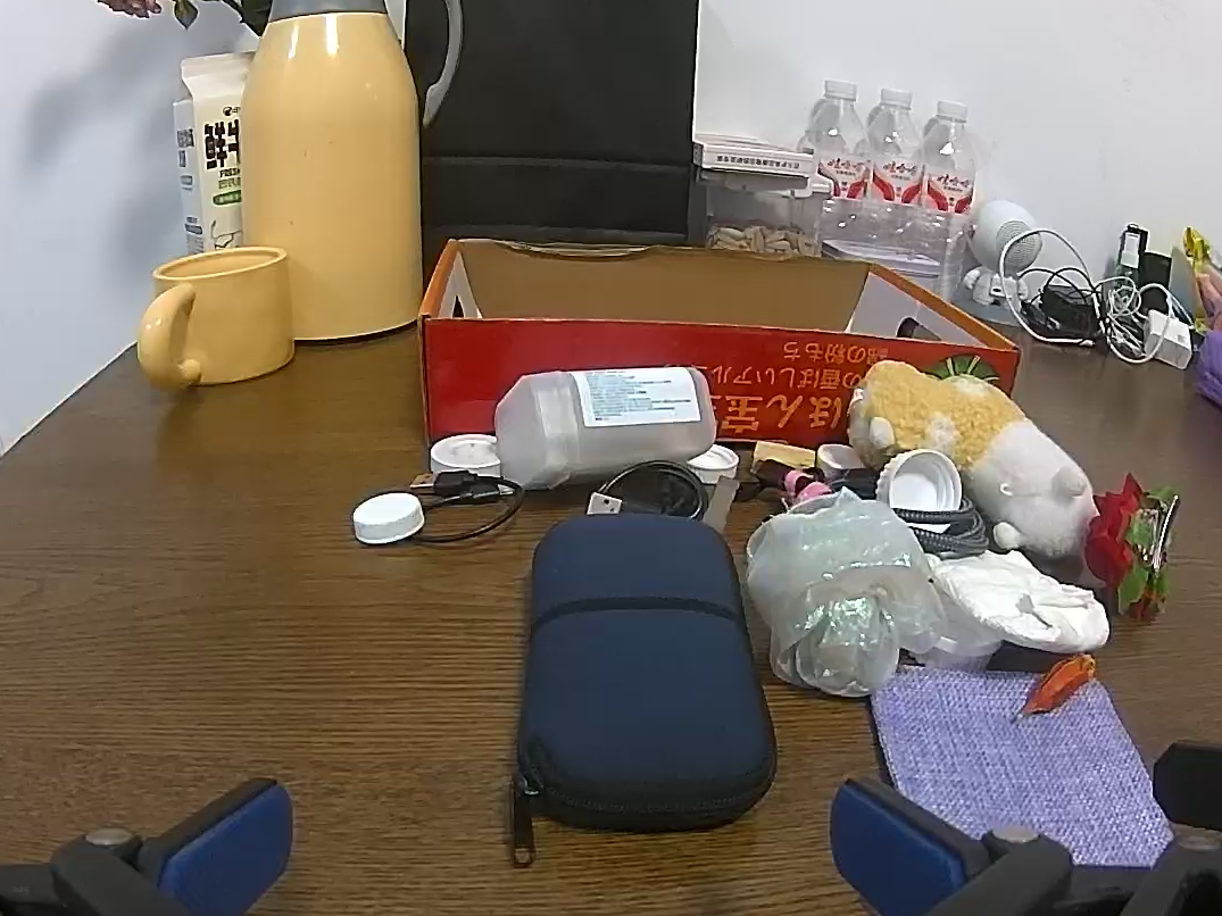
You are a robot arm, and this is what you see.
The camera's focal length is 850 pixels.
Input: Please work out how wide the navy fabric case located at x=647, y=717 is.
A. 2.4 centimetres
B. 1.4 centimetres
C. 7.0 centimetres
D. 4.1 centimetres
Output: C
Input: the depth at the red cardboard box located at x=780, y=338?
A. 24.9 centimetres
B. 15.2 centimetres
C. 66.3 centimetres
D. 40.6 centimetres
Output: D
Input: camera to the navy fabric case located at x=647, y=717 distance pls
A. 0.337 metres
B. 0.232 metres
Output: B
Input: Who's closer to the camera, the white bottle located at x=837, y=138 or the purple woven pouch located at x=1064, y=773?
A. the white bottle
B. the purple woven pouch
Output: B
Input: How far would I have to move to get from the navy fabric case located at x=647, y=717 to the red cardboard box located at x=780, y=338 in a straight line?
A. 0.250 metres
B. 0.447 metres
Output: A
